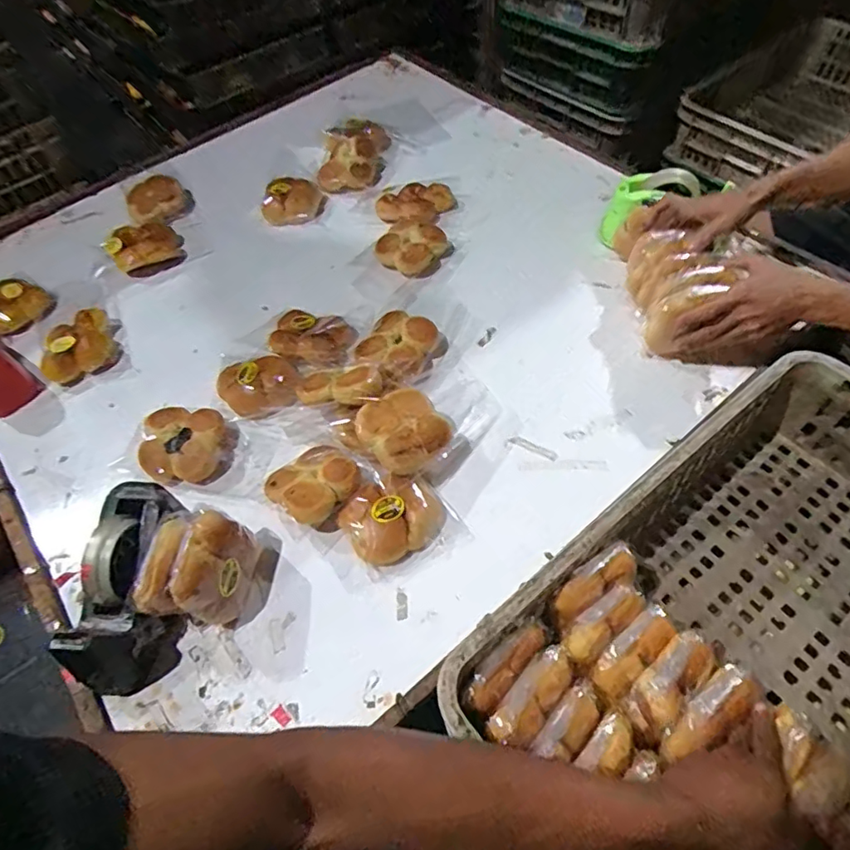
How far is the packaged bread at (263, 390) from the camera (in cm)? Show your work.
Edges: (216, 382), (298, 382)
Physical span: about 12.1 cm
Span in the image = 298 - 216 = 82 px
Focal length: about 550 px
Distance = focal length * physical span / span in the image = 550 * 12.1 / 82 = 81.2 cm
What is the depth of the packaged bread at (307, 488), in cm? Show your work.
Edges: (343, 452), (286, 514)
Physical span: about 10.7 cm
Span in the image = sqrt((343 - 286)^2 + (514 - 452)^2) = 84 px
Distance = focal length * physical span / span in the image = 550 * 10.7 / 84 = 70.1 cm
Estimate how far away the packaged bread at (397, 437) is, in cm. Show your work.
Edges: (367, 402), (426, 466)
Physical span: about 11.0 cm
Span in the image = sqrt((426 - 367)^2 + (466 - 402)^2) = 87 px
Distance = focal length * physical span / span in the image = 550 * 11.0 / 87 = 69.5 cm
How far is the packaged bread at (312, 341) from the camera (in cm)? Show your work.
Edges: (272, 331), (352, 345)
Physical span: about 12.4 cm
Span in the image = sqrt((352 - 272)^2 + (345 - 331)^2) = 81 px
Distance = focal length * physical span / span in the image = 550 * 12.4 / 81 = 84.2 cm
